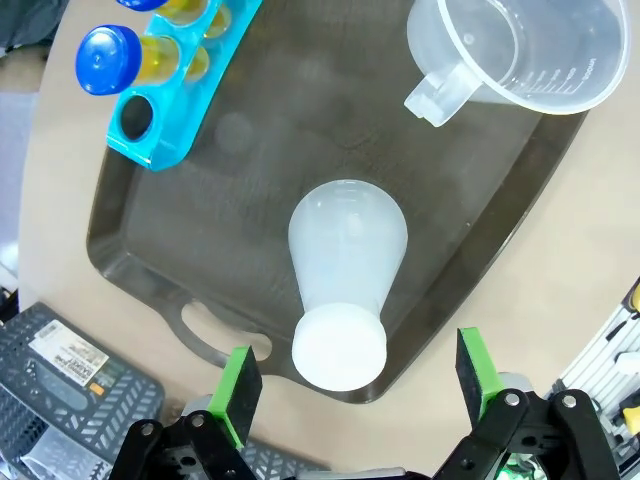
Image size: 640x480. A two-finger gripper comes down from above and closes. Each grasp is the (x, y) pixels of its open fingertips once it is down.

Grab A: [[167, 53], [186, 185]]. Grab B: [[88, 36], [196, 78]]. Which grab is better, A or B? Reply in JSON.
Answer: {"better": "B", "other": "finger_hits_object"}

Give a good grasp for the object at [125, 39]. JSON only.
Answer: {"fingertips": [[127, 113], [144, 10]]}

